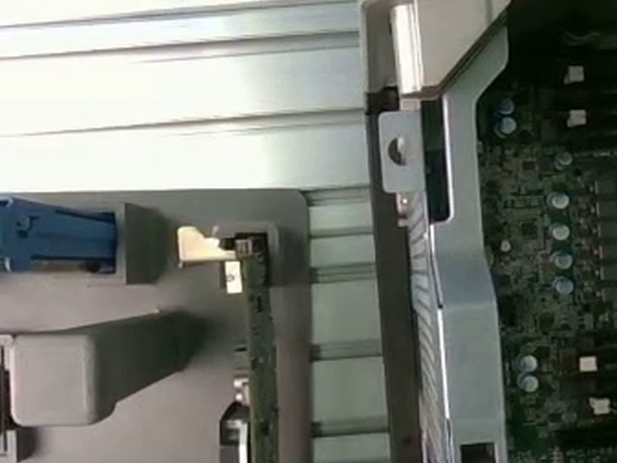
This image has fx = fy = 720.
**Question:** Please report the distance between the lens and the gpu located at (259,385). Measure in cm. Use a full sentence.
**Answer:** From the lens, the gpu located at (259,385) is about 30.1 centimeters away.

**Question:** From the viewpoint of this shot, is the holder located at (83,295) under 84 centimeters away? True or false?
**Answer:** True

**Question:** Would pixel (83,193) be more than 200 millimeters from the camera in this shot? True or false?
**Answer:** True

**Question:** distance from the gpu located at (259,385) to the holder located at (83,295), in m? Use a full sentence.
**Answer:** The 3D distance between the gpu located at (259,385) and the holder located at (83,295) comes to 0.124 meters.

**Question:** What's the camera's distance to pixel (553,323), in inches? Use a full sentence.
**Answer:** Measured from the camera, pixel (553,323) is 13.3 inches away.

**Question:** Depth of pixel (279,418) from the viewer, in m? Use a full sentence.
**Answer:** Along the camera's viewing axis, pixel (279,418) is 0.345 meters out.

